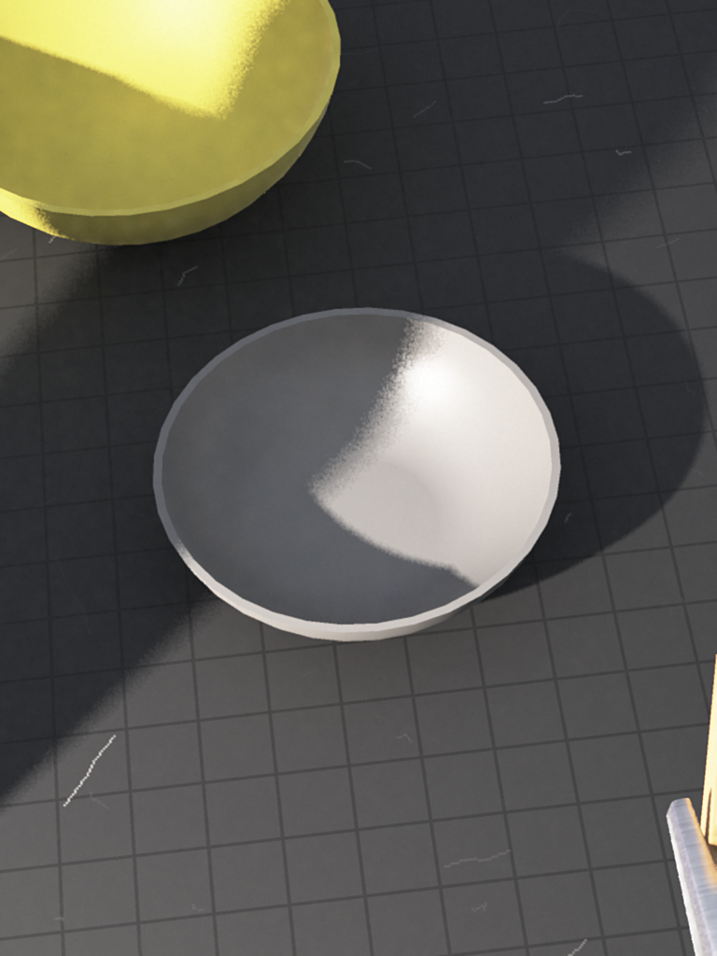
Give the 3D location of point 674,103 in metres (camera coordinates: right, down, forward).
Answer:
(0.128, -0.151, 1.020)

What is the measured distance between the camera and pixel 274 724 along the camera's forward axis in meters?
0.852

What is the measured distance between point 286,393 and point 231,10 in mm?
194

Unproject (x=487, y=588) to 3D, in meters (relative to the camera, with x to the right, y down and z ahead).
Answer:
(0.043, 0.037, 0.835)

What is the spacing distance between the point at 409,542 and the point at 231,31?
0.255m

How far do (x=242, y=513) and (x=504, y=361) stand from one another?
107 millimetres

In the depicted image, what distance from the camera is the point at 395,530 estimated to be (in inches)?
35.17

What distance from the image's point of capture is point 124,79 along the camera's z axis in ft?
3.394

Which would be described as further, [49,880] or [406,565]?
[406,565]

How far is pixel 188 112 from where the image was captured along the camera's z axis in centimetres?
102.4

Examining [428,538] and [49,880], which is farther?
[428,538]

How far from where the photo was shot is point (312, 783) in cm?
83.8

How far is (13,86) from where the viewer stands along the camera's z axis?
1018mm

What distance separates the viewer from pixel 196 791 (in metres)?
0.838

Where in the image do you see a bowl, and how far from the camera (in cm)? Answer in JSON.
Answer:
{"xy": [357, 472], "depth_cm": 91.0}

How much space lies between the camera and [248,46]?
3.353 feet

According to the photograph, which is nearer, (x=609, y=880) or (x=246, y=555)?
(x=609, y=880)

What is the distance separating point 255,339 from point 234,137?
14.0 centimetres
